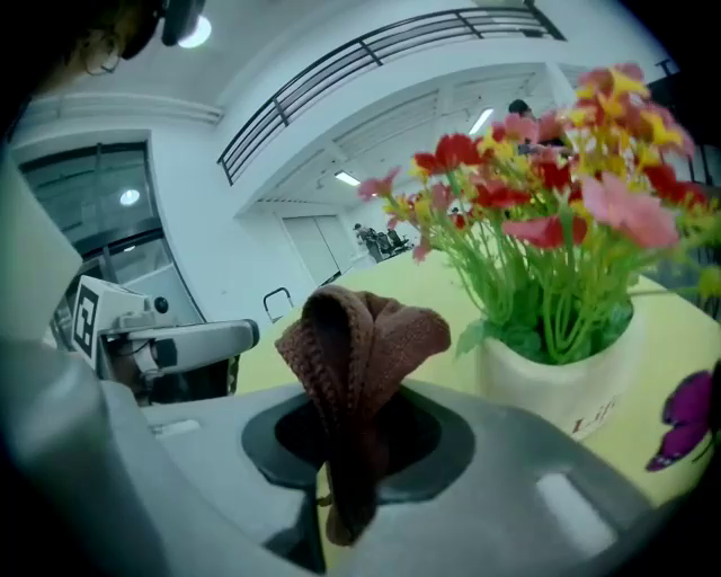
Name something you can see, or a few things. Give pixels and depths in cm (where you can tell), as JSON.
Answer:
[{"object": "brown knitted cloth", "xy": [358, 338], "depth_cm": 7.6}, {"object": "white flower pot", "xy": [560, 383]}]

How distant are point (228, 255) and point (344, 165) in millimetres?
2910

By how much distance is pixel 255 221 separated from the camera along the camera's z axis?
2.876m

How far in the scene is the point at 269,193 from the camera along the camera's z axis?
2899 mm

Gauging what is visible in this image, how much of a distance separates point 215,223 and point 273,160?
4.492 ft

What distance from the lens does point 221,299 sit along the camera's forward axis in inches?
81.75

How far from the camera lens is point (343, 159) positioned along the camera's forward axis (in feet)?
8.738

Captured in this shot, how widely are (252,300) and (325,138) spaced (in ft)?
8.733

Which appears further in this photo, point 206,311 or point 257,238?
point 257,238

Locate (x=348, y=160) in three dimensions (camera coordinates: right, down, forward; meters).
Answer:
(-0.268, -2.485, 2.795)

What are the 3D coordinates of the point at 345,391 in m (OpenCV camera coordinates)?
(-0.009, 0.050, 0.076)

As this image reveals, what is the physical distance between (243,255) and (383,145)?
348.2 centimetres

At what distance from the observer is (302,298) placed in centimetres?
353.1

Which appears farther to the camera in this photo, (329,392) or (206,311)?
(206,311)

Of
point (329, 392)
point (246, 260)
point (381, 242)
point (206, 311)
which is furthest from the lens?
point (381, 242)

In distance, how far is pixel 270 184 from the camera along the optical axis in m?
2.278

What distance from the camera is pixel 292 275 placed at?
135.97 inches

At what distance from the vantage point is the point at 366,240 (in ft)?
16.417
